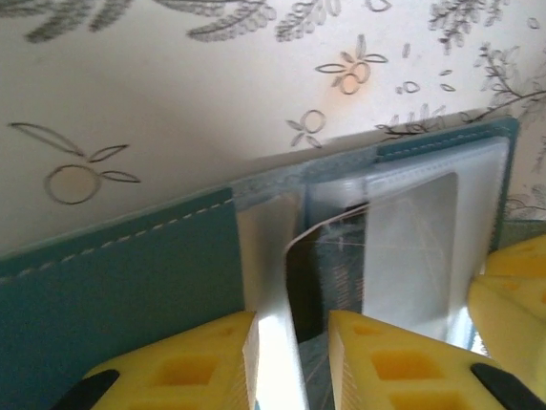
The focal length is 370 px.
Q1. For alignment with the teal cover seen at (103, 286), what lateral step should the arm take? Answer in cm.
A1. left: 4

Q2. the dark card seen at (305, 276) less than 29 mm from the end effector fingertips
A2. Yes

